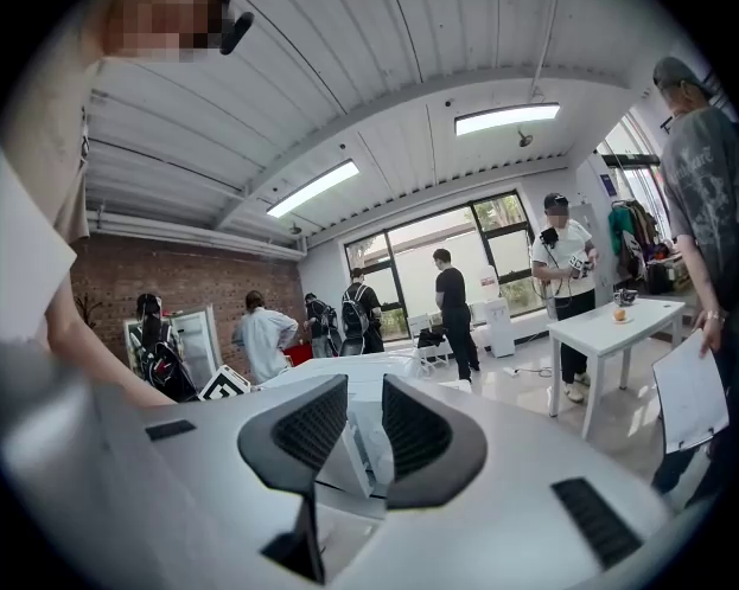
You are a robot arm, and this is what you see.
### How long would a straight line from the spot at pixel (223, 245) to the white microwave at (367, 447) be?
3.12 metres

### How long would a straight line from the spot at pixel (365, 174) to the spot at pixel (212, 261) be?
2.59 metres

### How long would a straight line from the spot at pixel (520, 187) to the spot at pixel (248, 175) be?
4.18 metres

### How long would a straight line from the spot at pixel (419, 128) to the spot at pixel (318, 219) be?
2.27 metres

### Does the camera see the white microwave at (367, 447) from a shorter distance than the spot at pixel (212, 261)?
yes

